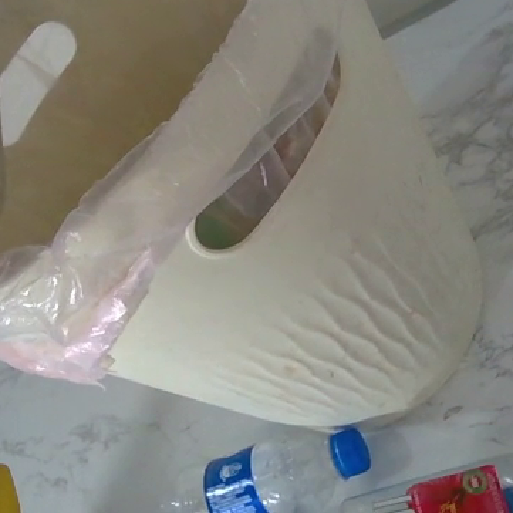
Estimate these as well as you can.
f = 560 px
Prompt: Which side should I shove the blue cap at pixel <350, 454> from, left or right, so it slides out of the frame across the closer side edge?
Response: left

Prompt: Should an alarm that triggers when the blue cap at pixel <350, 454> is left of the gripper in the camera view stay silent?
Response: yes

